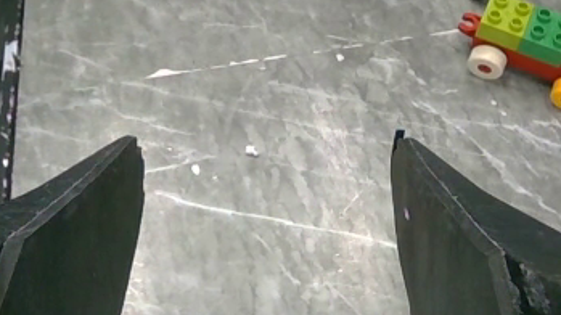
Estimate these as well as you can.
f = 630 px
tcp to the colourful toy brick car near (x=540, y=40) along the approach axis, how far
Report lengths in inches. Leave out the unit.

8.9

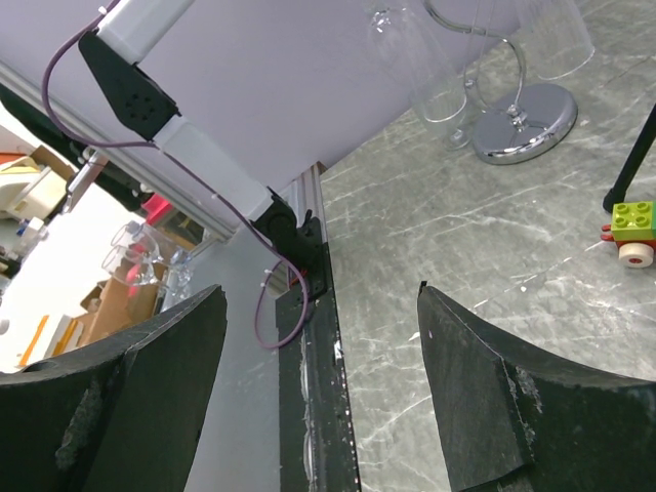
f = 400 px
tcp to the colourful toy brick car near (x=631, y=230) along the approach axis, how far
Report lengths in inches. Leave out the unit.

6.7

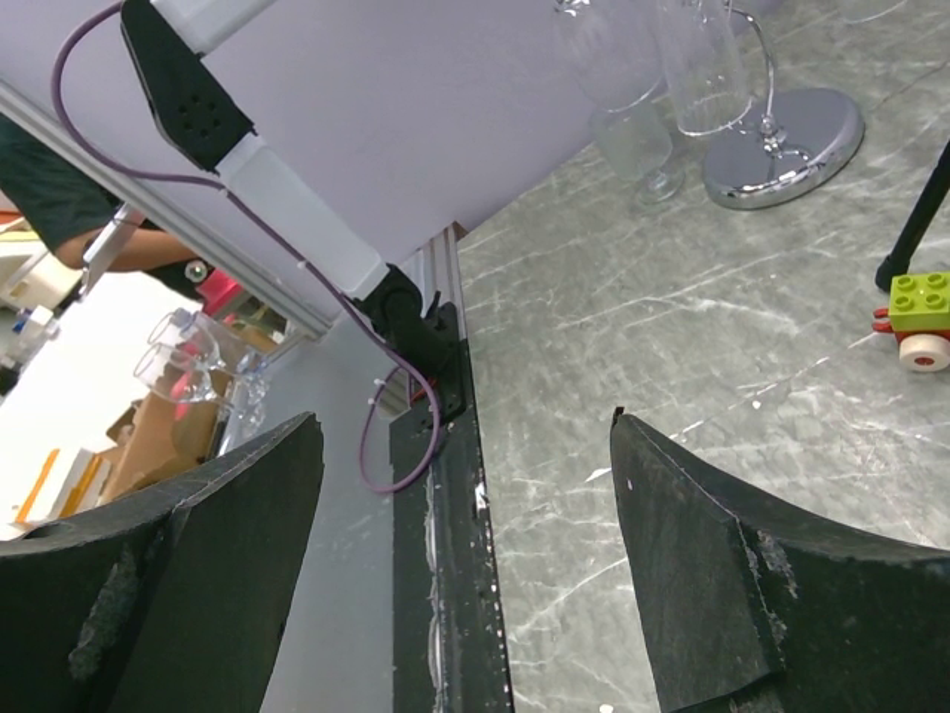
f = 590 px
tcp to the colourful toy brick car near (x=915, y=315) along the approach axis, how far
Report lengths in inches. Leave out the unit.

6.8

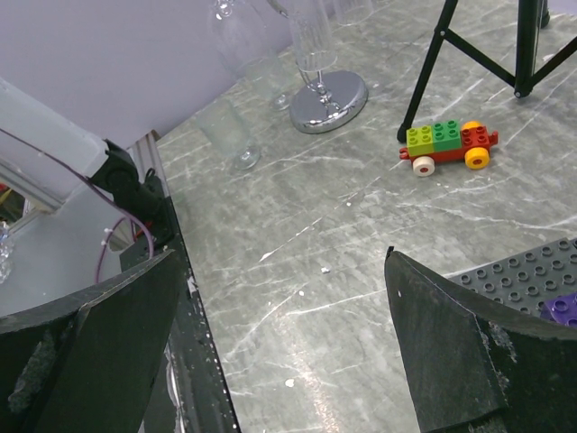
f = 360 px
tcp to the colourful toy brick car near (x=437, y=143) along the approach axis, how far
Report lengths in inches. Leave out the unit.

10.7

